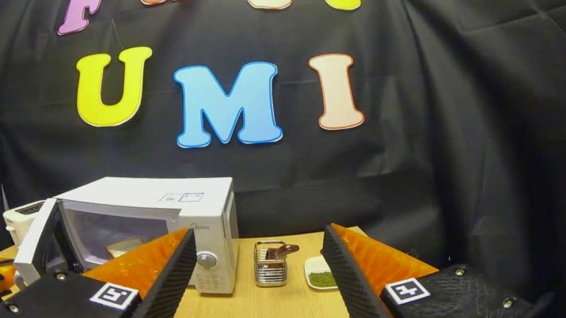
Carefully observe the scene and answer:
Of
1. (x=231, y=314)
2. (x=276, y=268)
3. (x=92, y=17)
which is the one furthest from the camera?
(x=92, y=17)

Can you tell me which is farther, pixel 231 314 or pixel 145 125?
pixel 145 125

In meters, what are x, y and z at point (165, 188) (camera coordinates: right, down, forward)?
(-0.282, 0.090, 0.568)

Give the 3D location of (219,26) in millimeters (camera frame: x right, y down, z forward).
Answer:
(-218, -528, 756)

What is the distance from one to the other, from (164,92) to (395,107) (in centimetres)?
81.8

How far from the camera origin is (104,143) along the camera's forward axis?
2.336 feet

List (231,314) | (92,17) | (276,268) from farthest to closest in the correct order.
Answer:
(92,17)
(276,268)
(231,314)

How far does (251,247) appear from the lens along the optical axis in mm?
697

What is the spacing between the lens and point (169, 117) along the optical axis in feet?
2.466

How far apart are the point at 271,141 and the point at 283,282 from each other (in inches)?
19.29

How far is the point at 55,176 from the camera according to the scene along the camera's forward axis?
67.0 centimetres

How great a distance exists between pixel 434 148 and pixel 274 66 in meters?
0.665

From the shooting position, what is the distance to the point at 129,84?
27.98 inches

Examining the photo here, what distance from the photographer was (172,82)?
74.3cm

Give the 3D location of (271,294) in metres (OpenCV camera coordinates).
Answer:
(-0.015, 0.334, 0.474)

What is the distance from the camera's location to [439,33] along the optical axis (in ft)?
2.228

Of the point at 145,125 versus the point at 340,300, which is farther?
the point at 145,125

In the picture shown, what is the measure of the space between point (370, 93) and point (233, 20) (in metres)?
0.585

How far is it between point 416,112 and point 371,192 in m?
0.366

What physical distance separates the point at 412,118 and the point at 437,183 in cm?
28.8

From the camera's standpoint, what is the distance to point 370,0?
2.726 ft

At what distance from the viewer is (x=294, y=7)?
79.9 centimetres

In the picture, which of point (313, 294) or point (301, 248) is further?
point (301, 248)
